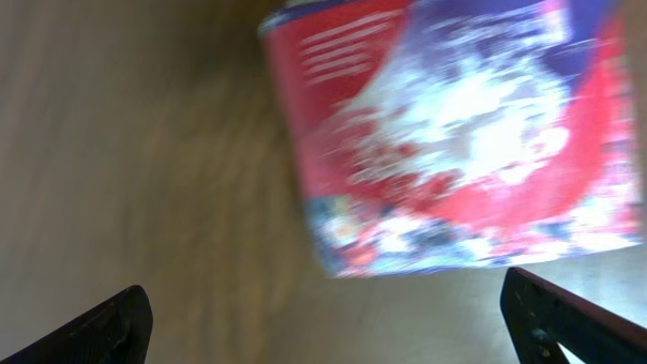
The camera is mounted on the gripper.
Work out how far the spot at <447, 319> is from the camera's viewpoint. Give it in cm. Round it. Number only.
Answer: 21
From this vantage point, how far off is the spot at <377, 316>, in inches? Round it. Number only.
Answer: 8
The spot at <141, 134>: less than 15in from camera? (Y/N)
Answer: Y
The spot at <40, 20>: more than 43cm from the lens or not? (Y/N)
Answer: N
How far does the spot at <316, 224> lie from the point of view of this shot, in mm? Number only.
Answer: 158
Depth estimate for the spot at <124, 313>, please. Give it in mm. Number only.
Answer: 76
